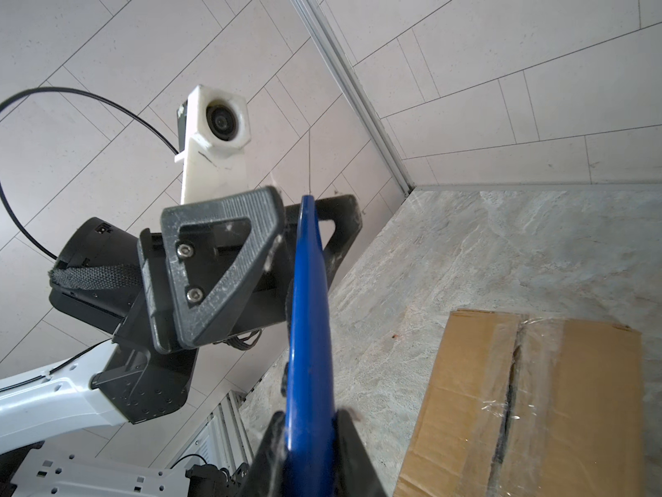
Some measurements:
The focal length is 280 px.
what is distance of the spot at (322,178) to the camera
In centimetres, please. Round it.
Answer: 74
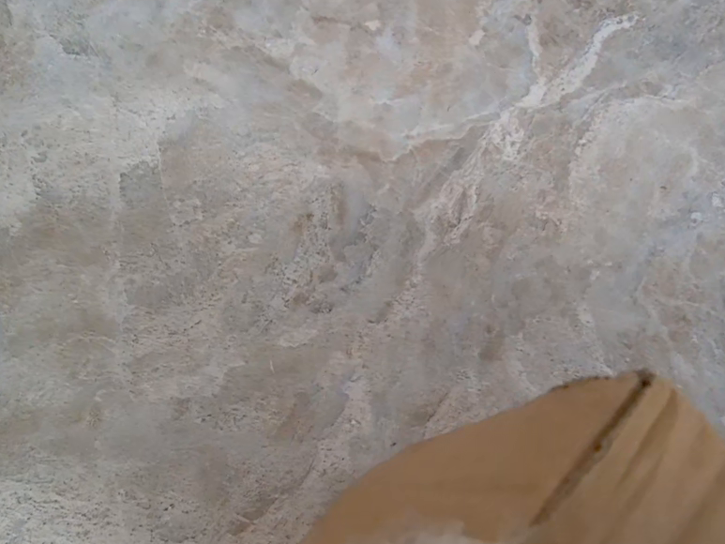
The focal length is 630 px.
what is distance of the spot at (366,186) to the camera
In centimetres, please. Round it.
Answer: 30
